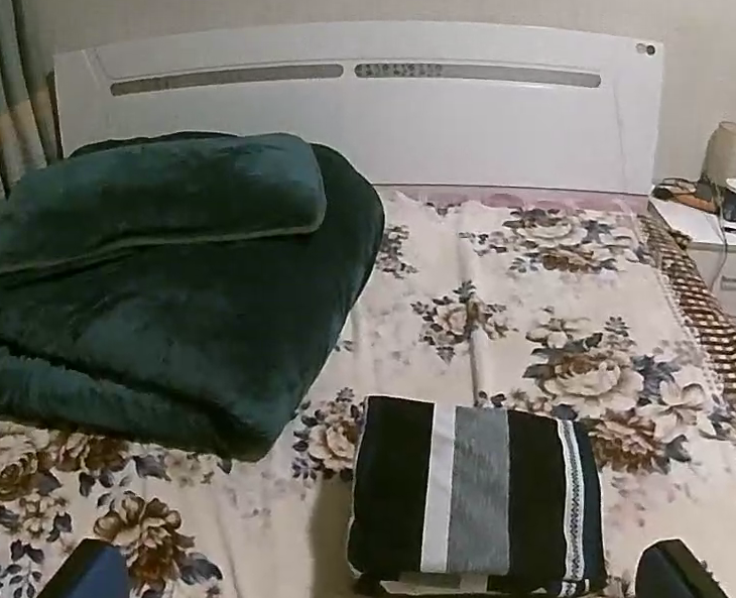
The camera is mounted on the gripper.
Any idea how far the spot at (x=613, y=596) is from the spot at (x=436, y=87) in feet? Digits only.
4.3

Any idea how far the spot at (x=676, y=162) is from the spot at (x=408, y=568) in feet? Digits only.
5.2

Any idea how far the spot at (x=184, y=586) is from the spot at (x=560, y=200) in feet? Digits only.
4.4

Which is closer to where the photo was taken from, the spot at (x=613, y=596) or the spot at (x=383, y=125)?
spot at (x=613, y=596)

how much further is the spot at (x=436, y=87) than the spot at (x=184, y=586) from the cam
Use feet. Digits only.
2.9

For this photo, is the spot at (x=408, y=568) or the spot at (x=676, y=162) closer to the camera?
spot at (x=408, y=568)

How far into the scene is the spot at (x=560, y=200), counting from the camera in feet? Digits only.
5.3

